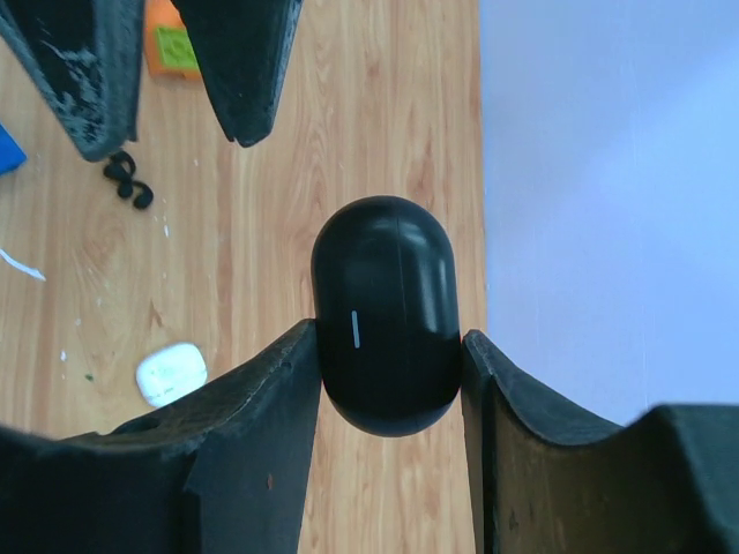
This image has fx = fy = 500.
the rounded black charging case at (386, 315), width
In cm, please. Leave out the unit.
3.8
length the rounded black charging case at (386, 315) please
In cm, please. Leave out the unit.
6.5
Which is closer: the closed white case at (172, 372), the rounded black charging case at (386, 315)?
rounded black charging case
